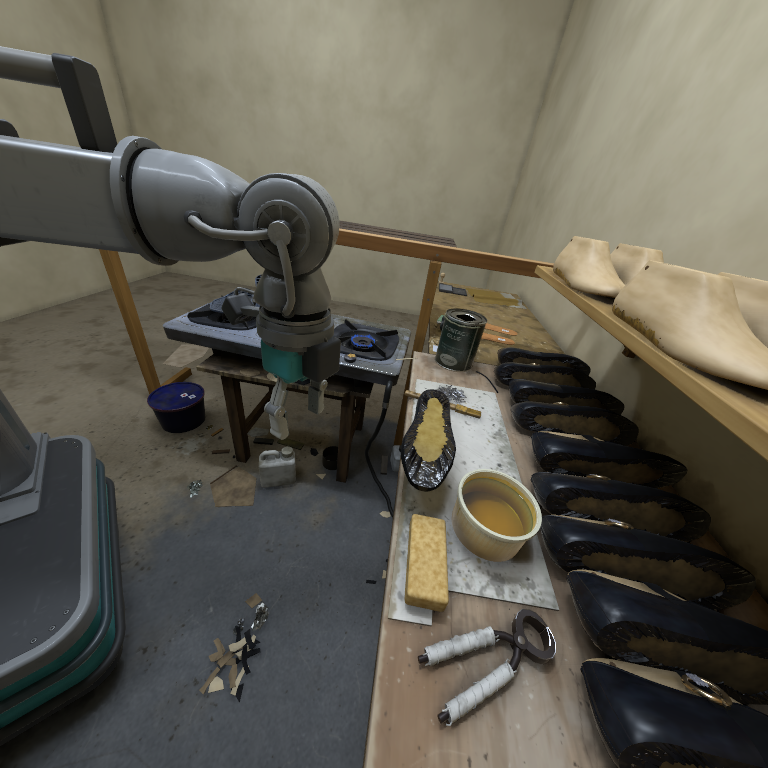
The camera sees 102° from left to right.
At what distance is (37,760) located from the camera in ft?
1.822

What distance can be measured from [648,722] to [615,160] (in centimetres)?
138.6

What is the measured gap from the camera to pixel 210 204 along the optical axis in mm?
204

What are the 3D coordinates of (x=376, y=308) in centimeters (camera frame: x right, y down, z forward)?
(-6.7, -67.8, 276.4)

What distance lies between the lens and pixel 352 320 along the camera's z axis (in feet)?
3.634

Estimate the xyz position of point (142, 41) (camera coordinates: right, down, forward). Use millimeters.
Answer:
(-1590, -2255, 2028)

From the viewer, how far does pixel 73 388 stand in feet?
4.529

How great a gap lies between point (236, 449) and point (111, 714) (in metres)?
0.663

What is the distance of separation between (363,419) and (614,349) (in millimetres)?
946

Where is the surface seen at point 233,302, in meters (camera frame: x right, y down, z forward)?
(-0.156, -0.084, 0.319)

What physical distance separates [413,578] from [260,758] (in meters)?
0.593

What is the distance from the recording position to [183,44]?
200.9 cm

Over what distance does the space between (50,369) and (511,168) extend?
291.9 cm

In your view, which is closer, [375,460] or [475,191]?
[375,460]

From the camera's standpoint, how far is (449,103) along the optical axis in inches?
78.28

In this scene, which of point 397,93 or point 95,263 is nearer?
point 397,93

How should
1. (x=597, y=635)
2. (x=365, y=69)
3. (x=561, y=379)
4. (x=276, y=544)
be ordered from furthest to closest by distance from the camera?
(x=365, y=69) > (x=276, y=544) > (x=561, y=379) > (x=597, y=635)

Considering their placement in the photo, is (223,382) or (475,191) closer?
(223,382)

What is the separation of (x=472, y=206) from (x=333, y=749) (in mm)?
2728

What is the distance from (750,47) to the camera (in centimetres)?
62.0

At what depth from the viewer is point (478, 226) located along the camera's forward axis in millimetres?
2331

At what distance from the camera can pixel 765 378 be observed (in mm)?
266

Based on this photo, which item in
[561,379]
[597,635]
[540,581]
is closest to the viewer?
[597,635]
